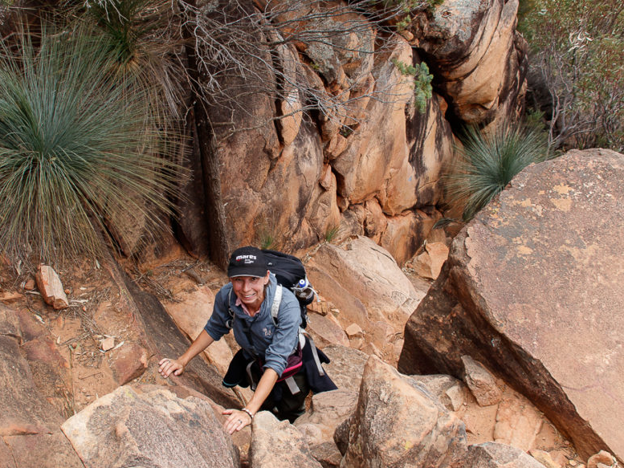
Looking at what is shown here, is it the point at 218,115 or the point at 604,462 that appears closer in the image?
the point at 604,462

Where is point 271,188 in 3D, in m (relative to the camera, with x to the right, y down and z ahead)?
(-0.47, -0.52, 6.30)

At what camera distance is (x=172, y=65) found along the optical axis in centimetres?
524

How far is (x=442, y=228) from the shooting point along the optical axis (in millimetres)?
10259

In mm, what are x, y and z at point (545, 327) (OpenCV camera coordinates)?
(1444, 584, 3470)

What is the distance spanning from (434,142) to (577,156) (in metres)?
5.57

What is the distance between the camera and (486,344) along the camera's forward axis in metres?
3.64

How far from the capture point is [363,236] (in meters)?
8.41

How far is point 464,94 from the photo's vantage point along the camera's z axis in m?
9.71

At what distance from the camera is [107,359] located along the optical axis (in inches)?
144

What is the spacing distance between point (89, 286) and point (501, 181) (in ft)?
25.1

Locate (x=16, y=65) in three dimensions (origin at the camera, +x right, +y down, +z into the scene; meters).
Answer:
(-2.47, -1.41, 4.51)

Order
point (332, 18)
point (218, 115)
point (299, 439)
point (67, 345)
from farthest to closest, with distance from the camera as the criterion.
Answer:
1. point (332, 18)
2. point (218, 115)
3. point (67, 345)
4. point (299, 439)

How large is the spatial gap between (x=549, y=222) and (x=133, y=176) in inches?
131

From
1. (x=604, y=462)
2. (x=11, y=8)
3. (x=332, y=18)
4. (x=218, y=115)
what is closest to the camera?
(x=604, y=462)

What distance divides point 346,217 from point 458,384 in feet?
15.4

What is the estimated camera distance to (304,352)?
11.7 ft

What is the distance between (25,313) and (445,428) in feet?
9.50

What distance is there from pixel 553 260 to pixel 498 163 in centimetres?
641

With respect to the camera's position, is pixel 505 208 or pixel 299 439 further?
pixel 505 208

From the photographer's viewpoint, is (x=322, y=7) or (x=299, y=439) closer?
(x=299, y=439)

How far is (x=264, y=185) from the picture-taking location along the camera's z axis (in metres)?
6.20

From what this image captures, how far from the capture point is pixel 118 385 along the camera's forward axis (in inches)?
138
